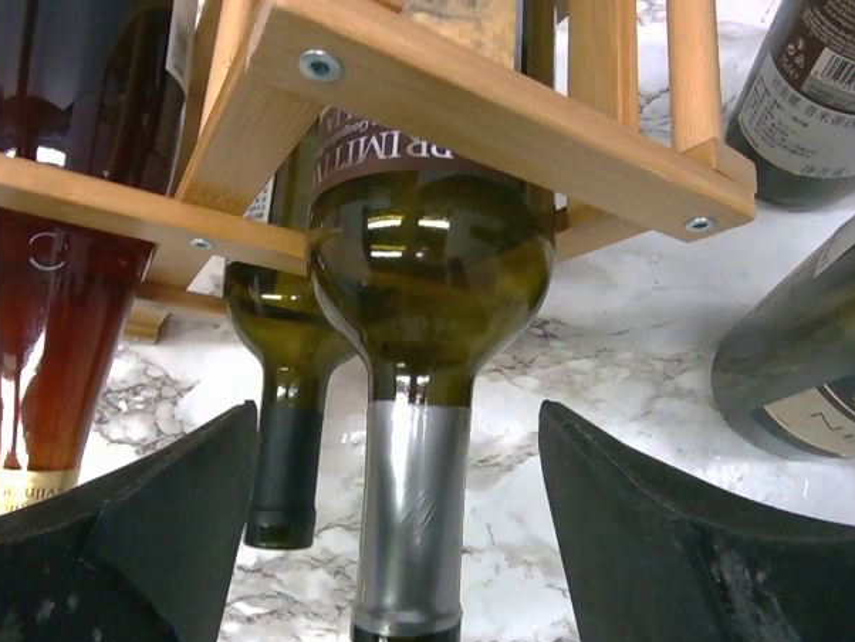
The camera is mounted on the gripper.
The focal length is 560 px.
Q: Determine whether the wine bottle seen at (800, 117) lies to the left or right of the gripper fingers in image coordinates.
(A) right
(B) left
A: (A)
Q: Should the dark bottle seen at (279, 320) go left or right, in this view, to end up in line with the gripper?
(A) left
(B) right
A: (B)
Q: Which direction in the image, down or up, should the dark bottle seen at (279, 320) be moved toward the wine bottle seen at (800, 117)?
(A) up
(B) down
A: (A)
